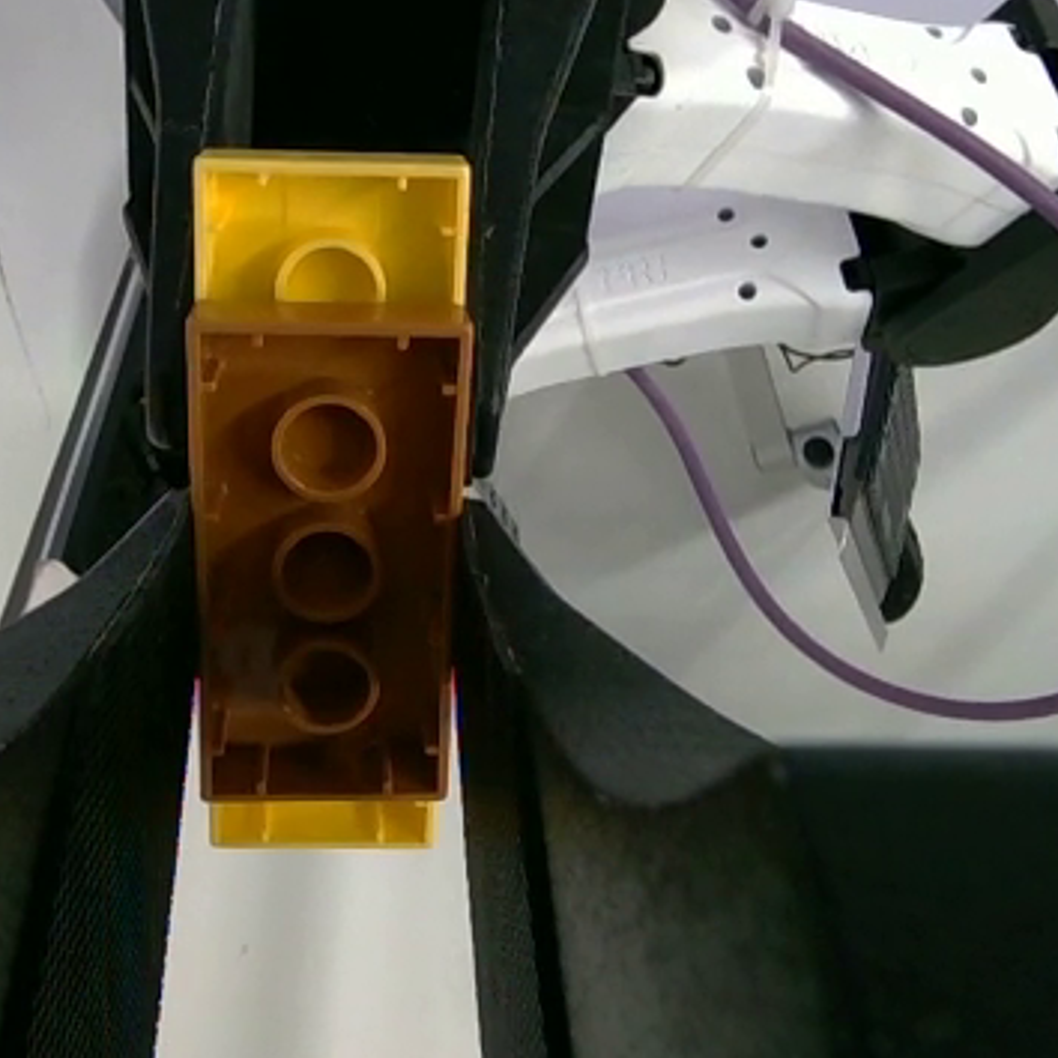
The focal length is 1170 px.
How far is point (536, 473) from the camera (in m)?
1.112
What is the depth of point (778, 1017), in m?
0.037
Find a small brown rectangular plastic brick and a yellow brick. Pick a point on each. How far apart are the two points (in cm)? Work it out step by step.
Small brown rectangular plastic brick: at (330, 407), depth ~ 12.9 cm
Yellow brick: at (291, 222), depth ~ 12.9 cm
Difference across the image ~ 2.1 cm
Depth difference = 12.9 - 12.9 = 0.0 cm
Straight-line distance = sqrt(difference across the image**2 + depth difference**2) = sqrt(2.1**2 + 0.0**2) = 2.1 cm
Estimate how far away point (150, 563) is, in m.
0.116
